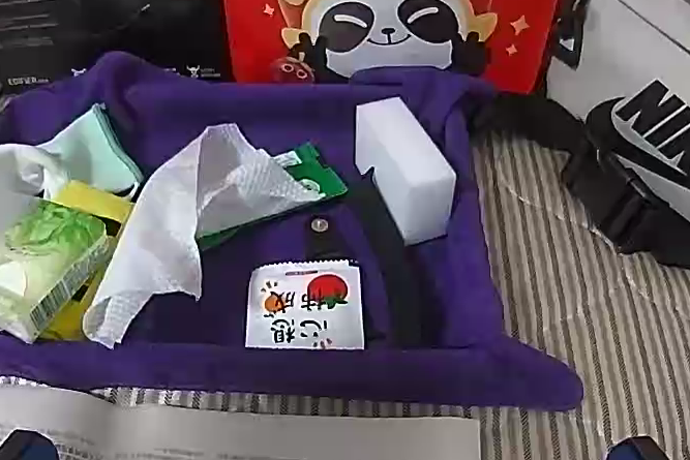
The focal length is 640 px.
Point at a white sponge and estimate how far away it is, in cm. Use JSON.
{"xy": [391, 143], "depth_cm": 36.5}
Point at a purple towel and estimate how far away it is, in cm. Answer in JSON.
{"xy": [161, 119], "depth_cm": 43.9}
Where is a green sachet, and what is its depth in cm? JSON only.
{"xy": [52, 249], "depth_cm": 31.3}
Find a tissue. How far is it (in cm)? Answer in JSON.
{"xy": [218, 184], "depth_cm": 36.8}
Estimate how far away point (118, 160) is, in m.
0.411
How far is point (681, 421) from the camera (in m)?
0.314
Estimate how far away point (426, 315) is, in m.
0.349
